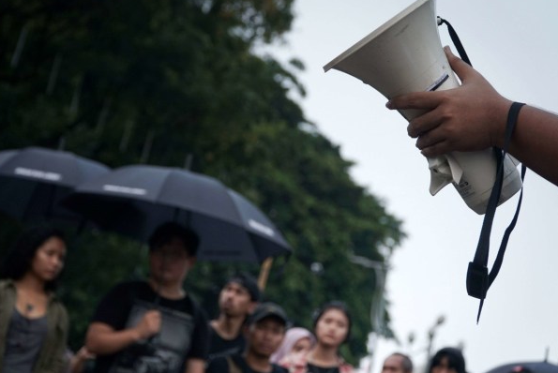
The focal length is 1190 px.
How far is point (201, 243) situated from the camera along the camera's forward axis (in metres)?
9.52

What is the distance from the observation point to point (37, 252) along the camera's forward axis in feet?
22.7

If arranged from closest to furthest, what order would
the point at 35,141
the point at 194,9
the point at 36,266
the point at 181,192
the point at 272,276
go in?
the point at 36,266
the point at 181,192
the point at 35,141
the point at 194,9
the point at 272,276

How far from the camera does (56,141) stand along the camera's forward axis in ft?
60.4

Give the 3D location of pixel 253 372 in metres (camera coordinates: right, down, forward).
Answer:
(-0.16, 1.19, 7.58)

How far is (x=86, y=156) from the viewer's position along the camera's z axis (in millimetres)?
18889

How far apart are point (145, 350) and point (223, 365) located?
2.62 ft

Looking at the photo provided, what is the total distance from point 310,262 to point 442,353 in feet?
118

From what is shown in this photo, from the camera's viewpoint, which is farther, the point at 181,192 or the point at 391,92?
the point at 181,192

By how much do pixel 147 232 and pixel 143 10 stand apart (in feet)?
36.0

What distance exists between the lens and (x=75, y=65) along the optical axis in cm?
1884

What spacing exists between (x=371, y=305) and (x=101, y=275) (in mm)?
34616

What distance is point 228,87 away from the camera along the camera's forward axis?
72.4 ft

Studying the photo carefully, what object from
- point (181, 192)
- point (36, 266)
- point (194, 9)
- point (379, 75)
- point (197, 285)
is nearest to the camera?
point (379, 75)

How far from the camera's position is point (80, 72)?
62.8 feet

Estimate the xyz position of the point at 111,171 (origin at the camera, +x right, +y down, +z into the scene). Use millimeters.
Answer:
(-1336, -116, 9461)

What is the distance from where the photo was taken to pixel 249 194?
29090 mm

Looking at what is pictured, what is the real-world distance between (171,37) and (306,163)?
26727 mm

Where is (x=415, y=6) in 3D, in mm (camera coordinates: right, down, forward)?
(293, -387, 2553)

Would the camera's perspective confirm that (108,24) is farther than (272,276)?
No

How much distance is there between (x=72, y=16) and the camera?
62.4 ft

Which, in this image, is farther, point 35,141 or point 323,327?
point 35,141

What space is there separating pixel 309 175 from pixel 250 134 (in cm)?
2402
